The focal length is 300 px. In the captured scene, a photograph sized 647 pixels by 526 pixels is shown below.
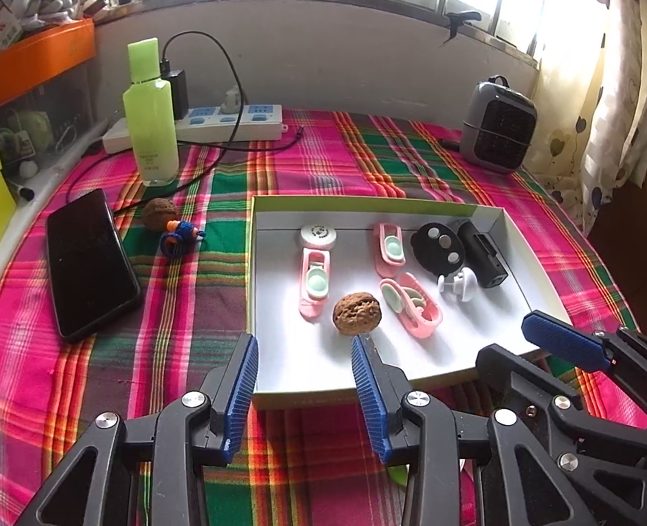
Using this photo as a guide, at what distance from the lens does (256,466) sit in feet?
0.42

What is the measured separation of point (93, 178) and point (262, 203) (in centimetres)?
25.3

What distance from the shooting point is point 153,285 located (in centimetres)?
19.5

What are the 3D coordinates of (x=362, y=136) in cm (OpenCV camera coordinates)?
(5.7, -18.1, 40.0)

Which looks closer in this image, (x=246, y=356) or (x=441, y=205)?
(x=246, y=356)

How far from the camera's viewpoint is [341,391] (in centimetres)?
13.3

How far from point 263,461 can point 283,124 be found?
1.296ft

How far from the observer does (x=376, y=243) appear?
0.792ft

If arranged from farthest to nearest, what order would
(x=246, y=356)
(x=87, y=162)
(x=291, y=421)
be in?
(x=87, y=162) → (x=291, y=421) → (x=246, y=356)

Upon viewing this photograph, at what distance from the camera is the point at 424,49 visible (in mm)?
449

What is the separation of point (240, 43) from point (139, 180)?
1.046ft

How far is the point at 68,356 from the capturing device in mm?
143

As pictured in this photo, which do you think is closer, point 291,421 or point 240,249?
point 291,421

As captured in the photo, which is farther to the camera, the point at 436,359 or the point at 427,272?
the point at 427,272

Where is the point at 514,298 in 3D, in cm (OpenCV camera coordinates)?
(17.3, 3.1, 22.9)

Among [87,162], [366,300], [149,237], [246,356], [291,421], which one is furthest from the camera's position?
[87,162]

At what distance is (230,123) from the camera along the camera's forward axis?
13.15 inches

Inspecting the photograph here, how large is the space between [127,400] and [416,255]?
0.767ft

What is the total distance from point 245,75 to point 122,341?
481mm

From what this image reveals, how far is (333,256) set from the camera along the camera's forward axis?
233 mm

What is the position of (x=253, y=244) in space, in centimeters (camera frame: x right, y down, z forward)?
(-4.7, -1.2, 19.7)

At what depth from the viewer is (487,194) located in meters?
0.34

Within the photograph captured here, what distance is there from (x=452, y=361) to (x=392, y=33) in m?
0.55
